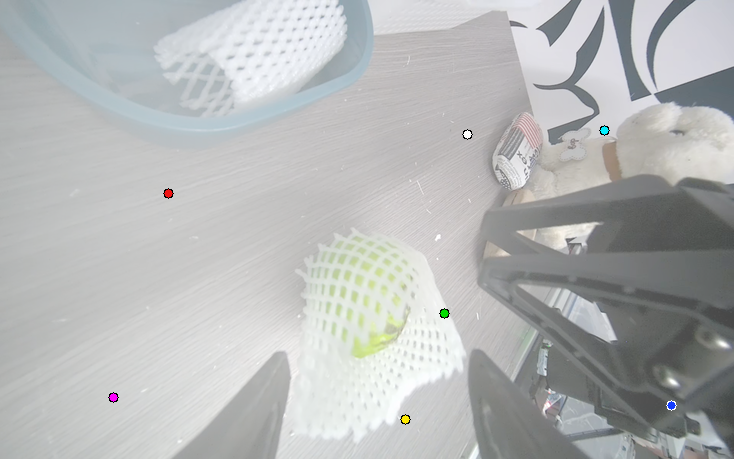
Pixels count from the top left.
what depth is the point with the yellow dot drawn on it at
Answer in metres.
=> Approx. 0.237 m.
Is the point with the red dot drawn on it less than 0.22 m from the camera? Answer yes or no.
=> Yes.
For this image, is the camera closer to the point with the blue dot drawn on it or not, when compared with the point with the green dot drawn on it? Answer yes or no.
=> Yes.
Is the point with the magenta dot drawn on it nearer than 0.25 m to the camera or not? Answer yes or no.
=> Yes.
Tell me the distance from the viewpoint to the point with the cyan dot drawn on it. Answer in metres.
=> Approx. 0.497 m.
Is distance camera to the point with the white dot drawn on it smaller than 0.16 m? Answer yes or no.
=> No.
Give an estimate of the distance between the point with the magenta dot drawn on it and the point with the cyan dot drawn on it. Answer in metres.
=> Approx. 0.728 m.
